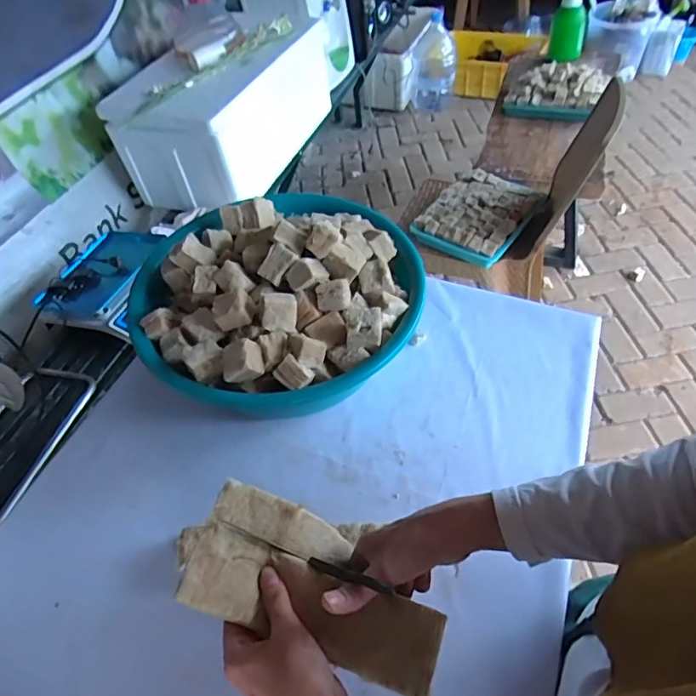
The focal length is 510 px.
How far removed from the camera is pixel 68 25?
154.1 centimetres

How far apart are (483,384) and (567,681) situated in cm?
32.9

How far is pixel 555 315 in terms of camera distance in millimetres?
724

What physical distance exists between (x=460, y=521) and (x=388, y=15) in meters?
2.512

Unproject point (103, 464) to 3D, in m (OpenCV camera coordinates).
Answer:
(-0.294, 0.140, 0.615)

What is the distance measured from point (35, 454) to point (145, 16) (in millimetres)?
1538

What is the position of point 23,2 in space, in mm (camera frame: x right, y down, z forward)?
(-897, -953, 1413)

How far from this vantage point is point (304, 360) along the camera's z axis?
0.536 metres

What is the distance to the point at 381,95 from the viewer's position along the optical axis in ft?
8.657

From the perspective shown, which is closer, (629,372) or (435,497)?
(435,497)

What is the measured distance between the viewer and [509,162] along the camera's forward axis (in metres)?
1.652

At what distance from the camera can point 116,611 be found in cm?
52.3

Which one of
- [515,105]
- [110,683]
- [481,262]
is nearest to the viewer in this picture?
[110,683]

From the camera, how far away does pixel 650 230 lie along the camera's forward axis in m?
1.950

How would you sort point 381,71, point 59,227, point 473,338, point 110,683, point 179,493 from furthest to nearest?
point 381,71 > point 59,227 > point 473,338 > point 179,493 > point 110,683

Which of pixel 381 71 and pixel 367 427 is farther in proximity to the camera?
pixel 381 71

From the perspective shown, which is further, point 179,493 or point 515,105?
point 515,105

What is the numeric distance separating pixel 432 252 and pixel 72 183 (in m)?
1.131

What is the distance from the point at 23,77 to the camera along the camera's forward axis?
4.682ft

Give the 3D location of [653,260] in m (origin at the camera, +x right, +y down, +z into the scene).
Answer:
(1.099, -0.314, 1.843)

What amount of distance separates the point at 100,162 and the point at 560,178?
1426 mm

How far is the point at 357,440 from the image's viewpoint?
24.55 inches

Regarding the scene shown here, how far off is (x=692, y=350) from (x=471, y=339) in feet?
4.128
